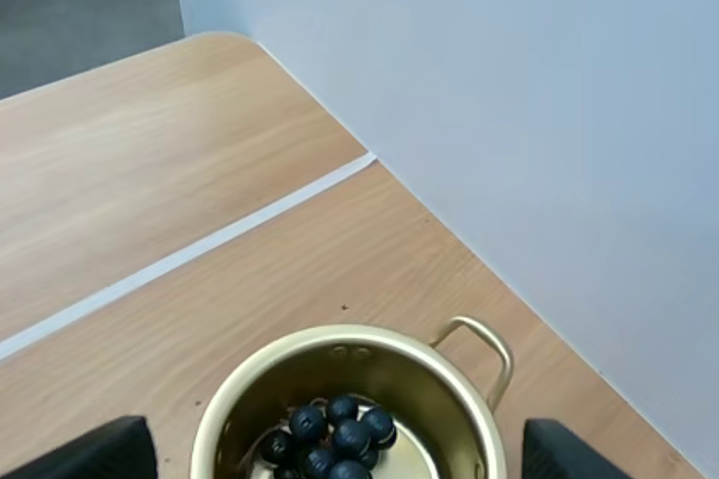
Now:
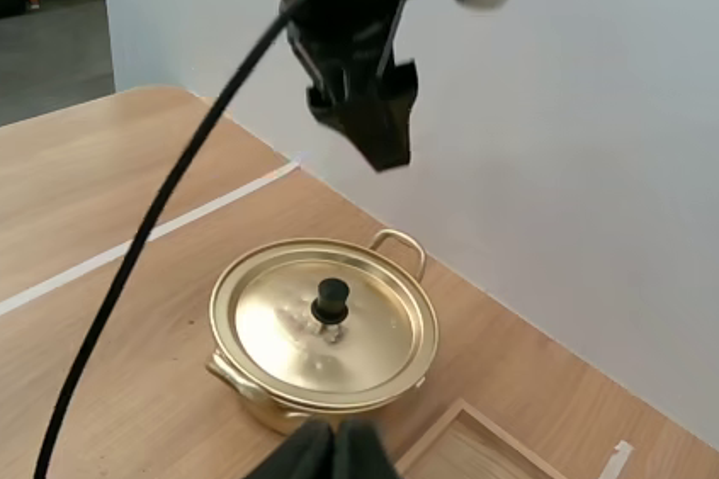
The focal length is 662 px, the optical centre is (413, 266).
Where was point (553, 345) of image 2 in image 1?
[684, 468]
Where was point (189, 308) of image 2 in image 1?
[201, 379]
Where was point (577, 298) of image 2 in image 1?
out of view
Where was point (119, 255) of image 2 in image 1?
[128, 292]
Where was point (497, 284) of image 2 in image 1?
[617, 370]
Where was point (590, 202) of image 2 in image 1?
out of view
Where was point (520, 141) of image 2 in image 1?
[682, 208]
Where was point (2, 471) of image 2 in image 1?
out of view
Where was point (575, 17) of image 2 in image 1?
out of view
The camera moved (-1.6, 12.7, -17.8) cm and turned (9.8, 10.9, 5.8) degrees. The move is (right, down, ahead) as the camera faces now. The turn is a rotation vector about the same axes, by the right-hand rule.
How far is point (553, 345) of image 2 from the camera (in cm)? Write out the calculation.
Match in image 1: (684, 468)
Lens distortion: small
Without the rotation = (684, 468) rotated by (-9.8, -10.9, -5.8) degrees = (583, 560)
Shift in y = 560 - 345 = 215 px
Pixels from centre = 560 - 266 = 294 px
Depth = (focal length * move down - pixels from centre * move ahead) / shift = (662 * 12.7 - 294 * (-17.8)) / 215 = (8407.4 - (-5233.2)) / 215 = 13640.6 / 215 = 63.4 cm
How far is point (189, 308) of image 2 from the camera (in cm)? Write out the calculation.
Match in image 1: (201, 379)
Lens distortion: small
Without the rotation = (201, 379) rotated by (-9.8, -10.9, -5.8) degrees = (57, 547)
Shift in y = 547 - 308 = 239 px
Pixels from centre = 547 - 266 = 281 px
Depth = (focal length * move down - pixels from centre * move ahead) / shift = (662 * 12.7 - 281 * (-17.8)) / 239 = (8407.4 - (-5001.8)) / 239 = 13409.2 / 239 = 56.1 cm
